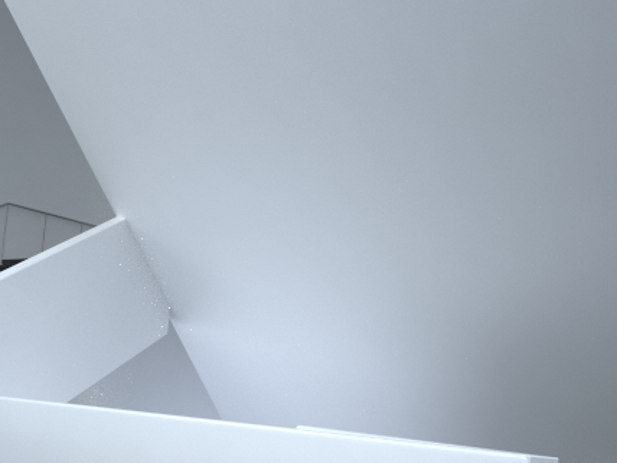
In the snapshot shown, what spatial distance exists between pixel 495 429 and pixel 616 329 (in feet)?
11.3

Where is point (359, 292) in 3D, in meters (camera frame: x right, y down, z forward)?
(0.57, 0.68, 14.44)

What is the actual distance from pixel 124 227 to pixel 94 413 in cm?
633

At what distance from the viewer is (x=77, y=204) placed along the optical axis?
2606 cm

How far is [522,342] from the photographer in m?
12.7

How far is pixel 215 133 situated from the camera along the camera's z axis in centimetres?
1410

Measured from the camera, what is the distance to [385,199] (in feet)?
41.2

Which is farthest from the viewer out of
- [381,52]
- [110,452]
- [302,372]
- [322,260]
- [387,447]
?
[302,372]

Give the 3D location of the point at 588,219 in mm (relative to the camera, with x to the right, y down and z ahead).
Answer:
(2246, -91, 10544)

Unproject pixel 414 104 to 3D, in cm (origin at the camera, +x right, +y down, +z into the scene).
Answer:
(90, -108, 1107)

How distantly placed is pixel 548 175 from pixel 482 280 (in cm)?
214

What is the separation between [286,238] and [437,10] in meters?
5.29

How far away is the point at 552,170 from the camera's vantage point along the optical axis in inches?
410

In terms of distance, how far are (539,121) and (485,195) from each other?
138 centimetres

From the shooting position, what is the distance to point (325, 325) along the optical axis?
1578 centimetres

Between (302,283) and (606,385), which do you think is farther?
(302,283)

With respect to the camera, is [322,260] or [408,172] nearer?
[408,172]

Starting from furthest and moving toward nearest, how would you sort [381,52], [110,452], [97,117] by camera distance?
[97,117] → [110,452] → [381,52]

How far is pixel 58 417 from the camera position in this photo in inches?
488

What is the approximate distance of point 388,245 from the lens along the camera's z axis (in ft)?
43.3

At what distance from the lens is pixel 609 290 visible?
11.1 metres

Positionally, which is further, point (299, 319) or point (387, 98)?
point (299, 319)

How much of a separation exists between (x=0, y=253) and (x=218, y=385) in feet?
19.8
